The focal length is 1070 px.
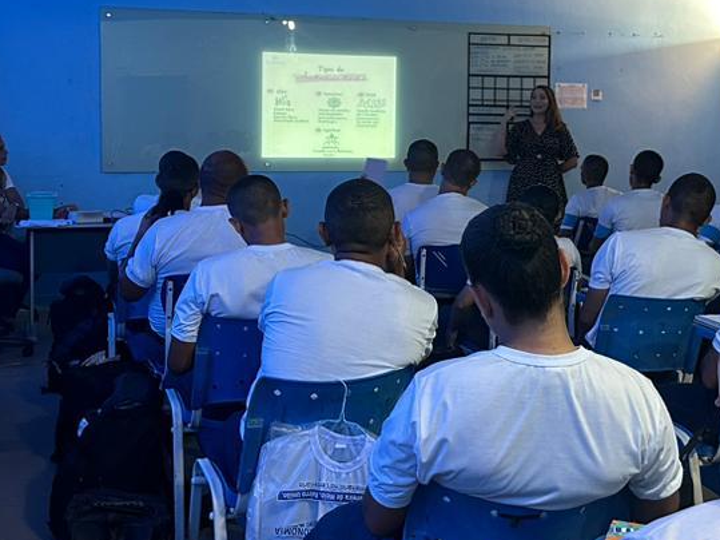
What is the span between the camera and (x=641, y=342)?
3.81 metres

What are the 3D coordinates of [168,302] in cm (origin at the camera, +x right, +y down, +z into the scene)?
(-67, 11, 389)

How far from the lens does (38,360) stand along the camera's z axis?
617cm

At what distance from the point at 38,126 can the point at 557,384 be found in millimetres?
7088

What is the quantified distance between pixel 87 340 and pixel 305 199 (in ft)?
12.4

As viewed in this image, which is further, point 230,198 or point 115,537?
point 230,198

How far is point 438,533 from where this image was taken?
1863 mm

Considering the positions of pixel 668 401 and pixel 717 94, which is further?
pixel 717 94

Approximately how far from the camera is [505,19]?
9161mm

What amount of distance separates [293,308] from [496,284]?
828mm

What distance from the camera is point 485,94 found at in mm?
9218

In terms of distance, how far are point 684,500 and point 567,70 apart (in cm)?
616

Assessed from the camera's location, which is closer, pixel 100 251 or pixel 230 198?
pixel 230 198

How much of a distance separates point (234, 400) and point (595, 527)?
1.45 m

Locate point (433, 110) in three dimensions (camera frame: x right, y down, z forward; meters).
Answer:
(0.64, -1.38, 9.09)

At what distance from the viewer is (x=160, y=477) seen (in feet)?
11.8

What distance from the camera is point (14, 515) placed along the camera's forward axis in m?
3.90

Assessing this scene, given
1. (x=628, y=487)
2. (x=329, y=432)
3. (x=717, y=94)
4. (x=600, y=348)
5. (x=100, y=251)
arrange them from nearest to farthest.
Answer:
1. (x=628, y=487)
2. (x=329, y=432)
3. (x=600, y=348)
4. (x=100, y=251)
5. (x=717, y=94)

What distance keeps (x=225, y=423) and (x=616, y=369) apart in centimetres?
148

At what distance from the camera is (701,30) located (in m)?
9.69

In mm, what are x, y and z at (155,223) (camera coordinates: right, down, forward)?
(-813, -192, 4348)

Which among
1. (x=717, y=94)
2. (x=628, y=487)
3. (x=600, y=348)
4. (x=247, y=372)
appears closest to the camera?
(x=628, y=487)

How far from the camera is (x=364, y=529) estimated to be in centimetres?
212
